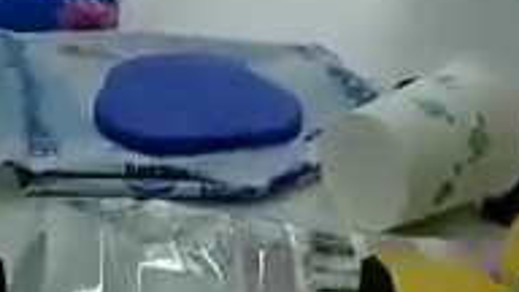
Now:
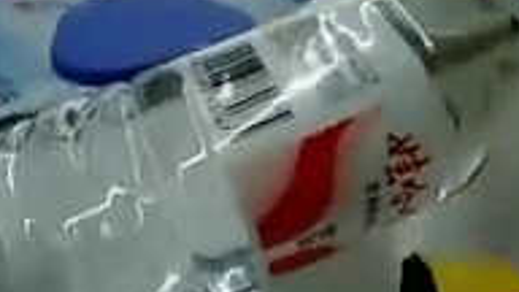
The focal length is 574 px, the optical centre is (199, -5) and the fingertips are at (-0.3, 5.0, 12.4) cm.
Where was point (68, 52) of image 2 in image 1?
[114, 111]
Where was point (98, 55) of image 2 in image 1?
[145, 121]
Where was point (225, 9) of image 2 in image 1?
[276, 90]
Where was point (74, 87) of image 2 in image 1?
[115, 149]
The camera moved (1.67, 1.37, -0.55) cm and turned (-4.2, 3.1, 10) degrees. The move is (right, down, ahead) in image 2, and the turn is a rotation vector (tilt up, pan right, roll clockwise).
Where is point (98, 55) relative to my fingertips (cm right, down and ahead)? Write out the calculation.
Match in image 1: (145, 121)
Lens distortion: small
With the camera's turn undone = (145, 121) rotated by (4.2, -3.1, -10) degrees = (134, 88)
Shift in x = 134 - 98 = 36 px
Pixels from centre = 134 - 199 = -65 px
Depth = (focal length * move right - pixels from centre * move ahead) / shift = (574 * 1.67 - (-65) * (-0.55)) / 36 = (958.58 - 35.75) / 36 = 922.83 / 36 = 25.6 cm
Right of the camera = (x - centre x) * depth / focal length = (98 - 199) * 25.6 / 574 = -4.5 cm
Down from the camera = (y - centre y) * depth / focal length = (55 - (-5)) * 25.6 / 574 = 2.7 cm
Offset = (right, down, depth) - fingertips = (-4.5, 2.7, 25.6) - (-0.3, 5.0, 12.4) = (-4.2, -2.3, 13.2) cm
Between the fingers? no
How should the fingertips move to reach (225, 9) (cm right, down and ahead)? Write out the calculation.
Match in image 1: (276, 90)
Lens distortion: small
With the camera's turn undone = (276, 90) rotated by (4.2, -3.1, -10) degrees = (256, 35)
Shift in x = 256 - 225 = 31 px
Pixels from centre = 256 - 199 = 57 px
Depth = (focal length * move right - pixels from centre * move ahead) / shift = (574 * 1.67 - 57 * (-0.55)) / 31 = (958.58 - (-31.35)) / 31 = 989.93 / 31 = 31.9 cm
Right of the camera = (x - centre x) * depth / focal length = (225 - 199) * 31.9 / 574 = 1.4 cm
Down from the camera = (y - centre y) * depth / focal length = (9 - (-5)) * 31.9 / 574 = 0.8 cm
Offset = (right, down, depth) - fingertips = (1.4, 0.8, 31.9) - (-0.3, 5.0, 12.4) = (1.7, -4.2, 19.5) cm
Between the fingers? no
